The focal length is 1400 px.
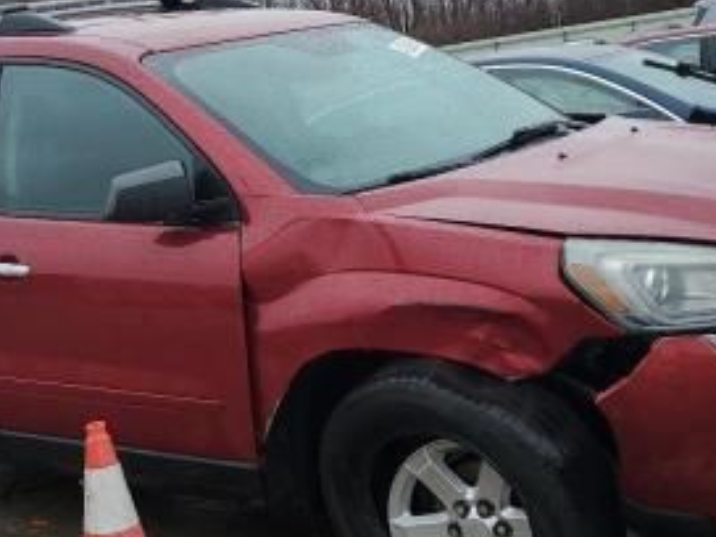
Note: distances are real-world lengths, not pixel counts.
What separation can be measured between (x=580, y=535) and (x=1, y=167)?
2.33m

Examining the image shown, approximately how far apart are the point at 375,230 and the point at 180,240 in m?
0.65

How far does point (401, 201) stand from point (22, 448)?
1752 millimetres

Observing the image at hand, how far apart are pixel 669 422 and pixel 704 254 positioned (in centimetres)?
43

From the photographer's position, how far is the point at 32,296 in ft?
14.8

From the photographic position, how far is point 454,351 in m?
3.73

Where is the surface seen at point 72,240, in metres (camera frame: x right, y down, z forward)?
(-0.91, -0.09, 4.41)

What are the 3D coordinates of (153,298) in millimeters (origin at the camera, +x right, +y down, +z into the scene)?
(-620, 92, 4218)

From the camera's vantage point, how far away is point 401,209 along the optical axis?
3.89 m

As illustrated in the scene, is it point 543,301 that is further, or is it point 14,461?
point 14,461

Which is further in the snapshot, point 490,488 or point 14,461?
point 14,461

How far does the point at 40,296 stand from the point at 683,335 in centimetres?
208

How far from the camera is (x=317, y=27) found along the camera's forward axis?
508cm

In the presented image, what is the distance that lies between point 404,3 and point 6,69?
67.4 meters

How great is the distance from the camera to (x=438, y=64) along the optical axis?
5.16 m

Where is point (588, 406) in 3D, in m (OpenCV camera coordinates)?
(0.60, 0.37, 3.73)

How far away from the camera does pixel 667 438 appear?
3515mm

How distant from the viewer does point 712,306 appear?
3527 mm

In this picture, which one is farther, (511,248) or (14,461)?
(14,461)

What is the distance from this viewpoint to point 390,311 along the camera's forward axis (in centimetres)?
379

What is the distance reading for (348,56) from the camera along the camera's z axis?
4.91 meters
